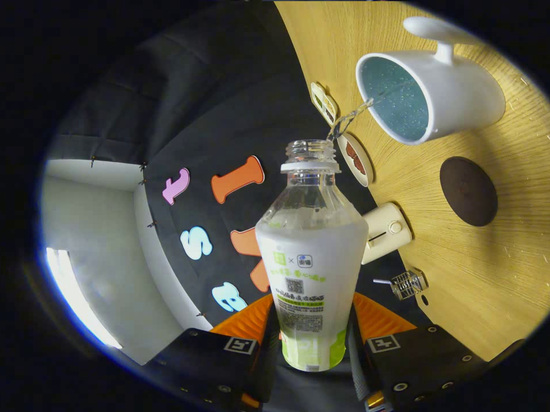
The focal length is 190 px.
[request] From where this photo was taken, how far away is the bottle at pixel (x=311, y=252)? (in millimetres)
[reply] 76 millimetres
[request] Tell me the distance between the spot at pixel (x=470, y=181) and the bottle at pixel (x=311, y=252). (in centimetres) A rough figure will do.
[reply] 22 centimetres
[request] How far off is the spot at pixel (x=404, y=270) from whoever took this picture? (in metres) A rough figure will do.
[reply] 0.62 metres
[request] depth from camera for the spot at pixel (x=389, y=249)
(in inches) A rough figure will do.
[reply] 15 inches
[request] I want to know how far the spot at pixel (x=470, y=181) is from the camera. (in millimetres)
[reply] 125 millimetres
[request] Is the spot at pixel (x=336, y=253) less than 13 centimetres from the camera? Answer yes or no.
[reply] Yes
